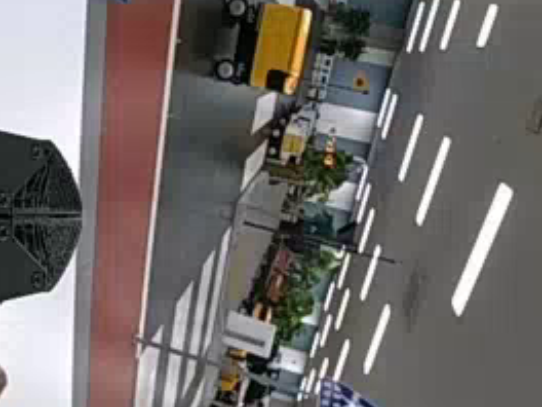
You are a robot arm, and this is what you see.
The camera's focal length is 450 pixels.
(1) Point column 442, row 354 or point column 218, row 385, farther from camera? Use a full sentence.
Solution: Of point column 442, row 354 and point column 218, row 385, the one farther from the camera is point column 218, row 385.
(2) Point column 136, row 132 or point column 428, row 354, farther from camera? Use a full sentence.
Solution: Of point column 136, row 132 and point column 428, row 354, the one farther from the camera is point column 428, row 354.
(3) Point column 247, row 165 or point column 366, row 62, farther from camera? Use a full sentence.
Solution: Of point column 247, row 165 and point column 366, row 62, the one farther from the camera is point column 366, row 62.
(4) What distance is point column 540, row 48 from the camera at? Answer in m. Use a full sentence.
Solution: Seen from the camera, point column 540, row 48 lies at a depth of 4.07 m.
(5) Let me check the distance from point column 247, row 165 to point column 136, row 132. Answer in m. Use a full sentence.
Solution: The real-world distance between point column 247, row 165 and point column 136, row 132 is approximately 4.44 m.
